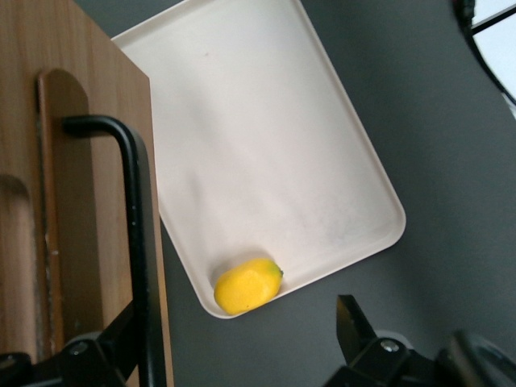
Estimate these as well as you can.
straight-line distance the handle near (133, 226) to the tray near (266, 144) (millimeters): 281
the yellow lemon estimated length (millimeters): 83
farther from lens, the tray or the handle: tray
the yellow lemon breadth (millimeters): 52
